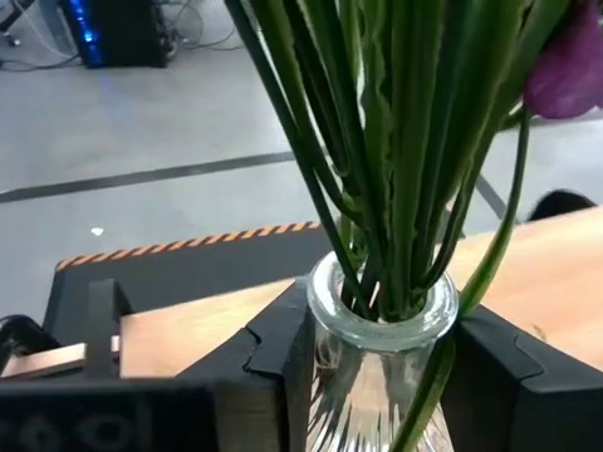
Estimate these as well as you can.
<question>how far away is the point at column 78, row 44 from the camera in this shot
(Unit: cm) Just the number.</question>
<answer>241.5</answer>
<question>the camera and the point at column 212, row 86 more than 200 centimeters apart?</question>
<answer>yep</answer>
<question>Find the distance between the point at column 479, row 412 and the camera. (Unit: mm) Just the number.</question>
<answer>70</answer>
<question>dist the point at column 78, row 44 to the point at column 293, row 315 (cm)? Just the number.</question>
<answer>284.9</answer>
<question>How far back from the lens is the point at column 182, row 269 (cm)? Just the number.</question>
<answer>149.5</answer>
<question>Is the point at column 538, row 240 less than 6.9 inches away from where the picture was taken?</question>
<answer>nope</answer>
